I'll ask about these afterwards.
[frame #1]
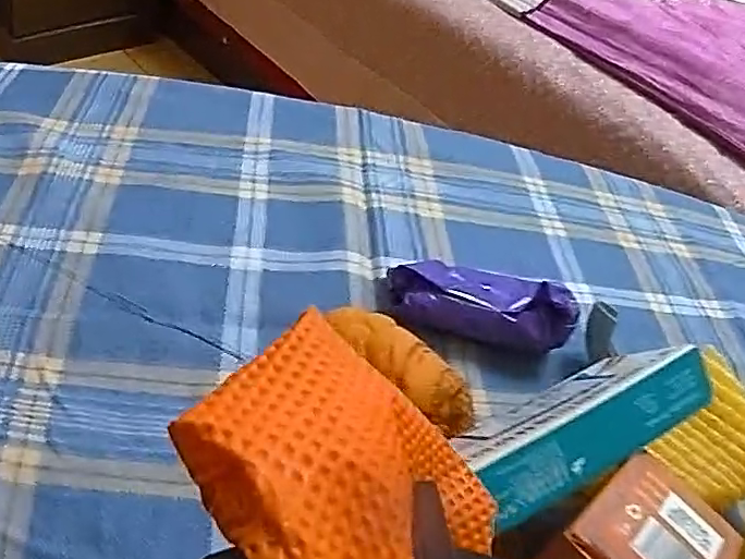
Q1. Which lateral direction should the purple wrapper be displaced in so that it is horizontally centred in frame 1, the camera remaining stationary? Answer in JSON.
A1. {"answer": "left"}

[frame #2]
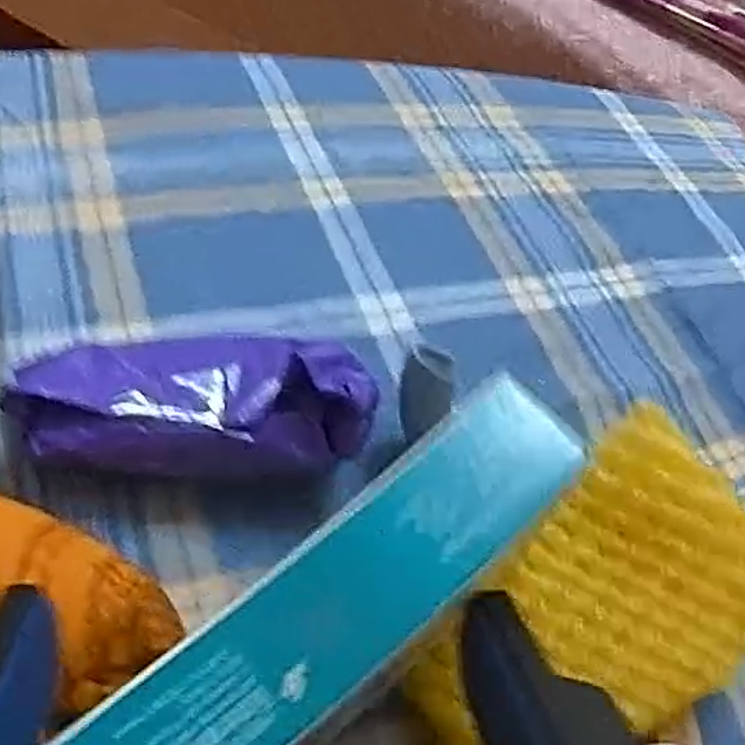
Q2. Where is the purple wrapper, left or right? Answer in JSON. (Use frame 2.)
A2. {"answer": "left"}

